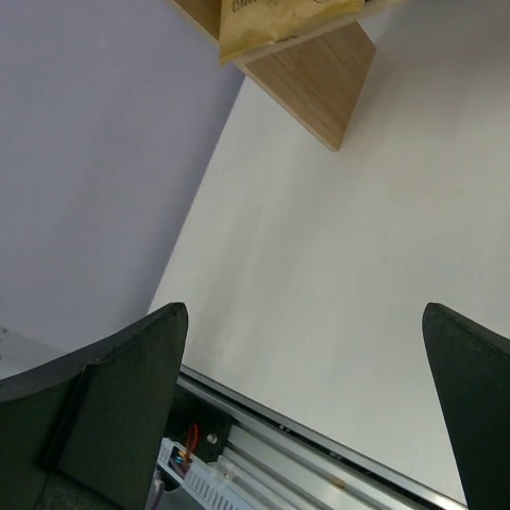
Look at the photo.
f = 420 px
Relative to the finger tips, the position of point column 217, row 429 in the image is lower.
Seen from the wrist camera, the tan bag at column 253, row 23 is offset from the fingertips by 0.052 m left.
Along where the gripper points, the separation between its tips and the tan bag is 0.371 m.
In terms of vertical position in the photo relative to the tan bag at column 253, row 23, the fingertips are further down.
